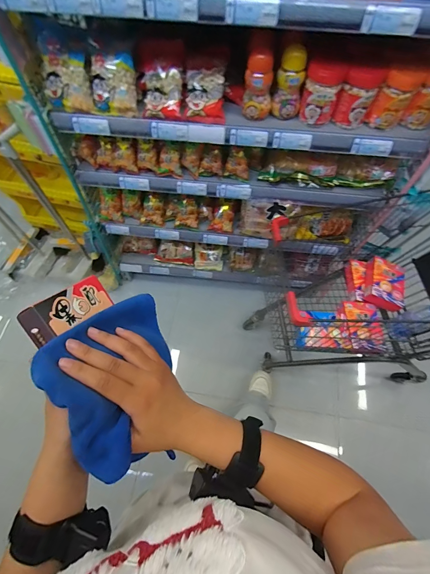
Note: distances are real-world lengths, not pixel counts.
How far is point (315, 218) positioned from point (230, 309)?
2.002ft

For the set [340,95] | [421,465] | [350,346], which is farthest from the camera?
[421,465]

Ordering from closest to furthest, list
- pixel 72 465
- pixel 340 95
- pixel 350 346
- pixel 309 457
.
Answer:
pixel 72 465 < pixel 309 457 < pixel 340 95 < pixel 350 346

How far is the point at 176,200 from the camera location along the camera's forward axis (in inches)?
46.50

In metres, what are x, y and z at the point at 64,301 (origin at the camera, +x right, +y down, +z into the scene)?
(-0.157, 0.015, 0.314)

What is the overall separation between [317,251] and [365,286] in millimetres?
325

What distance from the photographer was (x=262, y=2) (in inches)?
21.01

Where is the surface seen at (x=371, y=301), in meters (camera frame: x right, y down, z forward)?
(0.532, 0.049, 1.025)

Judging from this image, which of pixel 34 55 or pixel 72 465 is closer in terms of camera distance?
pixel 72 465

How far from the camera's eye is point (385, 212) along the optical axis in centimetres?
93.6

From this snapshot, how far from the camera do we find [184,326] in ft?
5.002

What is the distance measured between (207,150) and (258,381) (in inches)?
35.95

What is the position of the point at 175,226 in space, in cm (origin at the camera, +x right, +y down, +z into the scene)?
(-15.4, -23.5, 117.2)

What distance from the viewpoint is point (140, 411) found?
0.290 m

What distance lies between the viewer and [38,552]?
0.285 meters

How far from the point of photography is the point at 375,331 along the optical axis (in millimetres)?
1039

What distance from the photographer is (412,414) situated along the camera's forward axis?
1407mm

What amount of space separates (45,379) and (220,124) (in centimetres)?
71.8

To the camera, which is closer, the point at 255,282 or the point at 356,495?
the point at 356,495

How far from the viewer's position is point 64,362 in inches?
10.78

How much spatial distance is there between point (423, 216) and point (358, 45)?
54.4cm

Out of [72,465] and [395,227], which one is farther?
[395,227]

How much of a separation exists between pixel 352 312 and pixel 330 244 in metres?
0.341
